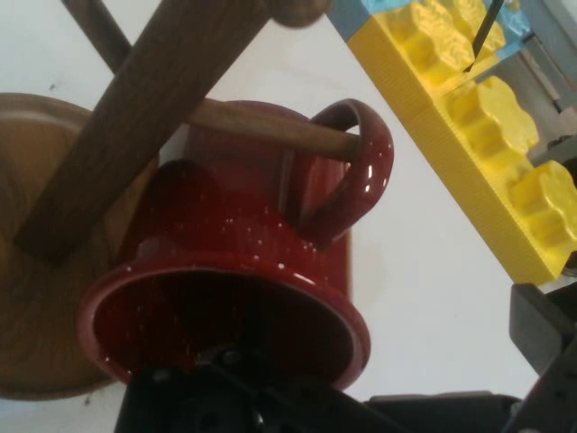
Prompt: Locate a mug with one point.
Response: (235, 271)

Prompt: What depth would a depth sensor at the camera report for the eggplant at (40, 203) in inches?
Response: No eggplant in view, so I can't say.

